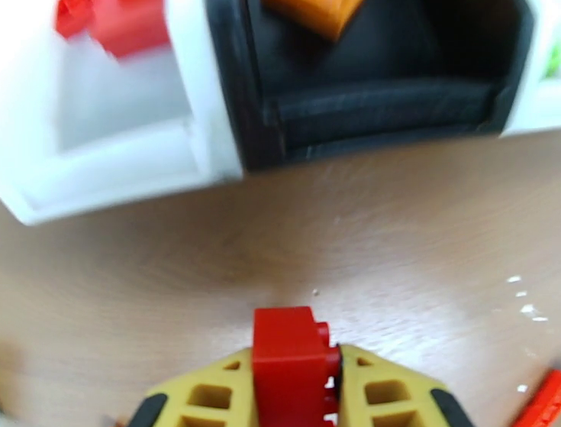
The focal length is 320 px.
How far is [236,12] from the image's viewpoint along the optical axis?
0.07m

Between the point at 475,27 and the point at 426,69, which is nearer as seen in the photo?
the point at 475,27

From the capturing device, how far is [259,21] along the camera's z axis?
14.2 centimetres

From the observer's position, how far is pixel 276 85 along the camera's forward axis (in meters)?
0.14

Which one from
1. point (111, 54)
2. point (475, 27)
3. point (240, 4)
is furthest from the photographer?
point (111, 54)

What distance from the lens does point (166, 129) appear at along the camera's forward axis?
0.342ft

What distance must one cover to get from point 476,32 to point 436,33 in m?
0.04

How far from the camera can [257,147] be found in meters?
0.11

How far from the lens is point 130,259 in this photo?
0.15m

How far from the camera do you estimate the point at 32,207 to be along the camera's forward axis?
0.11 m

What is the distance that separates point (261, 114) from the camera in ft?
0.32

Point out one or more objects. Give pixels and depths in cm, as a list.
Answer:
- red lego (291, 374): 7.3 cm

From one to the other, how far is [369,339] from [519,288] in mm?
103

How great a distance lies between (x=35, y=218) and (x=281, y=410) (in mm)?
134

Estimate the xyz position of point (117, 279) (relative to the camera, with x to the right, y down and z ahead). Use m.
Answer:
(-0.087, 0.035, 0.151)

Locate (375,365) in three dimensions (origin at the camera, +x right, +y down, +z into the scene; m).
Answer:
(0.024, 0.039, 0.073)

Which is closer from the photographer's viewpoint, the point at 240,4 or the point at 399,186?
the point at 240,4

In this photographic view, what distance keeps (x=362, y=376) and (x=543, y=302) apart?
0.584 ft
